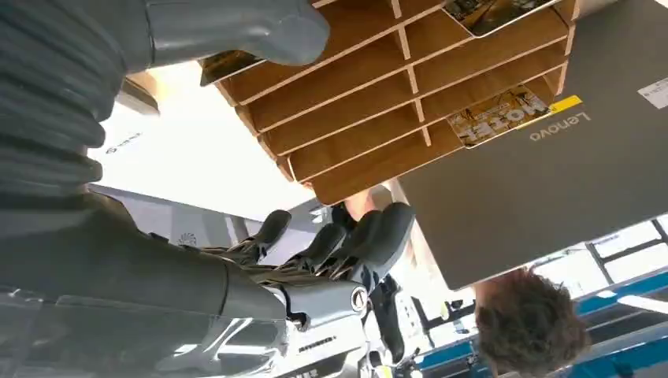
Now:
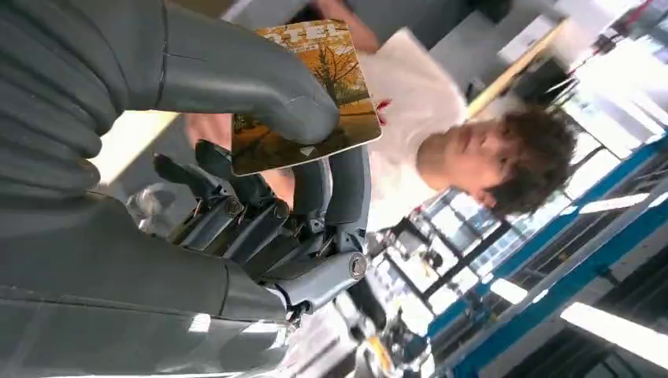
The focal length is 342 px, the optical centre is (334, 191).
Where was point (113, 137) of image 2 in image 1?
[285, 197]
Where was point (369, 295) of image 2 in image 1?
[395, 327]
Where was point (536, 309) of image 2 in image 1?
out of view
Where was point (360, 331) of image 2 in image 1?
[377, 358]
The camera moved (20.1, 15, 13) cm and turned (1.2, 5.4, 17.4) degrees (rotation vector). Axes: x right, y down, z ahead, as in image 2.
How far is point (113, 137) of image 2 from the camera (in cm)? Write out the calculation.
In image 1: (285, 197)
Lens distortion: small
Without the rotation = (285, 197) rotated by (-1.2, -5.4, -17.4) degrees = (257, 224)
Shift in x = 257 - 113 = 144 px
Pixels from centre = 257 - 334 = -77 px
Depth = (focal length * move right - pixels from centre * move ahead) / shift = (342 * 20.1 - (-77) * 13) / 144 = (6874.2 - (-1001)) / 144 = 7875.2 / 144 = 54.7 cm
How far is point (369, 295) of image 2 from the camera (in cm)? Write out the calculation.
In image 1: (395, 327)
Lens distortion: small
Without the rotation = (395, 327) rotated by (-1.2, -5.4, -17.4) degrees = (401, 313)
Shift in x = 401 - 369 = 32 px
Pixels from centre = 401 - 334 = 67 px
Depth = (focal length * move right - pixels from centre * move ahead) / shift = (342 * 20.1 - 67 * 13) / 32 = (6874.2 - 871) / 32 = 6003.2 / 32 = 187.6 cm
